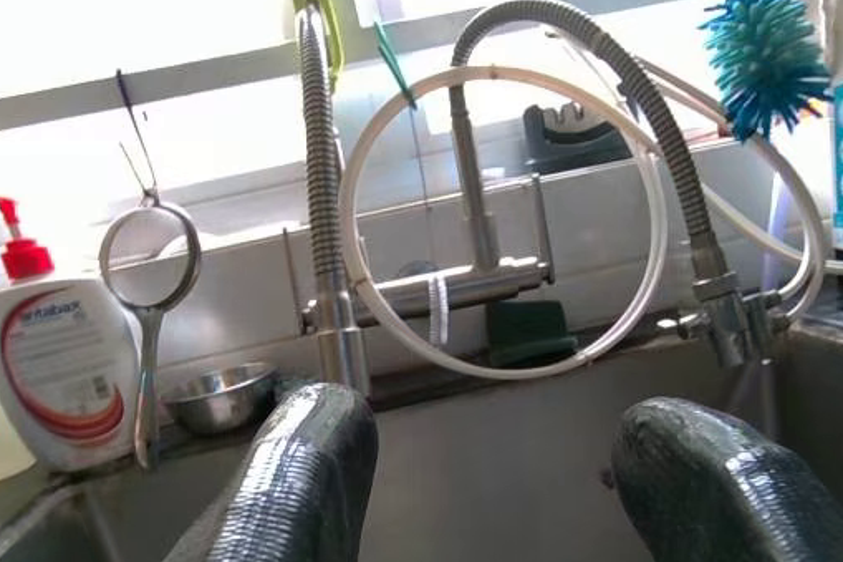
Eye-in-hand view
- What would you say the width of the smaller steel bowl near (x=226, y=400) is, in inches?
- Probably around 3.0 in.
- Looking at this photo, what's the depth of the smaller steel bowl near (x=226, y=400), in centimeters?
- Around 47.9 cm.
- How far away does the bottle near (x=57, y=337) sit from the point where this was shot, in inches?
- Around 17.8 in.
